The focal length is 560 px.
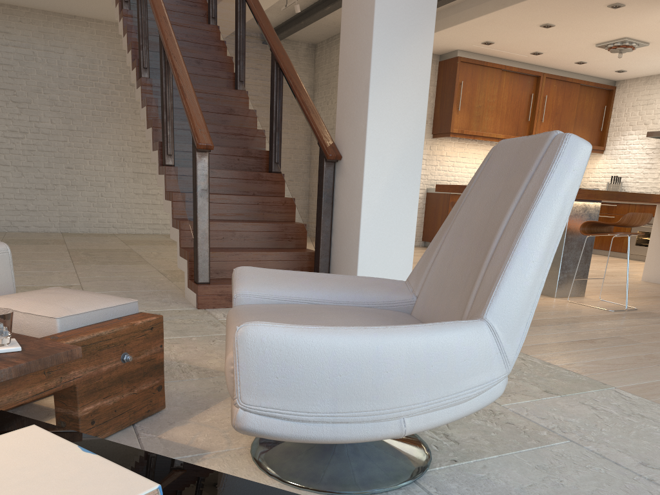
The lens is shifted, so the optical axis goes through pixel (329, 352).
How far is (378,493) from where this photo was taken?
1.57 meters

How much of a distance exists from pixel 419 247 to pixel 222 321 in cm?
610

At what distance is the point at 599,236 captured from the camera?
9.28 metres

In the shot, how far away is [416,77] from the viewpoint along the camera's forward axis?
3606 millimetres

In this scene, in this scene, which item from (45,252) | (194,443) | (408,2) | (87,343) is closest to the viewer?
(87,343)

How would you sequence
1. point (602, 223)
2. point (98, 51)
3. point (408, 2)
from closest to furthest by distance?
point (408, 2) → point (602, 223) → point (98, 51)

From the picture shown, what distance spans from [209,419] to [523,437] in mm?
1126

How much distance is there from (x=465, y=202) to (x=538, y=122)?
8267 mm

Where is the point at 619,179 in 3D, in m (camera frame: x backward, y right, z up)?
(-9.41, 4.85, 2.89)

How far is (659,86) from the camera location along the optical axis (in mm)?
8799

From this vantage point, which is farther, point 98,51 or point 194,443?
point 98,51

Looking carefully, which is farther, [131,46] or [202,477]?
[131,46]

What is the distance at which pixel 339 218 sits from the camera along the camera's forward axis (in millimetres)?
3966

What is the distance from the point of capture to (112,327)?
1790mm

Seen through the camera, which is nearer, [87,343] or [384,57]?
[87,343]

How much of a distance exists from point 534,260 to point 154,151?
4.07 m

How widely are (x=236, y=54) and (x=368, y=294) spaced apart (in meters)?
4.43

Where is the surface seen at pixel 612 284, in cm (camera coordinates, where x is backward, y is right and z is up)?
(-598, 301, 72)

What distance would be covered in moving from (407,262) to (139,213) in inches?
233

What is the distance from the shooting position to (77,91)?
25.5ft

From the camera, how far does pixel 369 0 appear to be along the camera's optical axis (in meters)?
3.41

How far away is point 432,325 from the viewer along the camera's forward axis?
133cm

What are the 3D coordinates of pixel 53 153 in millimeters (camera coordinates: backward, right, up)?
(-7843, -3864, 2771)
